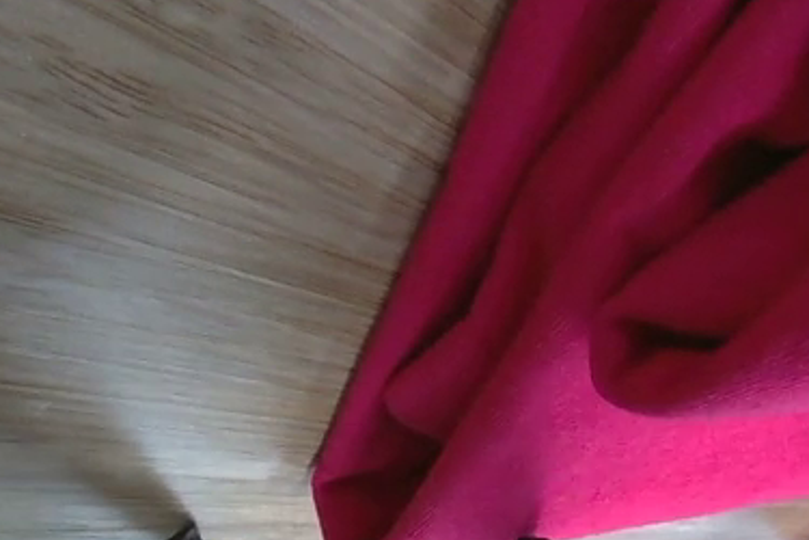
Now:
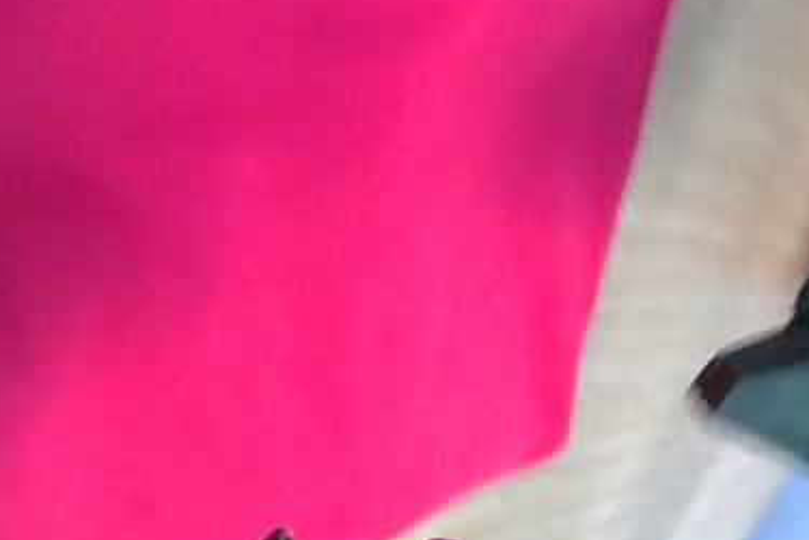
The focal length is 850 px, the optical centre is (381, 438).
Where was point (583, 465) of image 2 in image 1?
out of view
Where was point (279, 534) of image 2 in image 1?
on the gripper
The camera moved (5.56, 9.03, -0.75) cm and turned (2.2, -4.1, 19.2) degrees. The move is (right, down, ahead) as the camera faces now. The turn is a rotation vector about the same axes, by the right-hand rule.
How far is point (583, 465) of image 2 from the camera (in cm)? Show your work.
In image 1: out of view, so can't triangulate
Depth by eye ≈ 43.2 cm
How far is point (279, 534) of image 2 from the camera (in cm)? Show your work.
In image 1: it moves with the camera, so can't triangulate
Depth by eye ≈ 15.0 cm
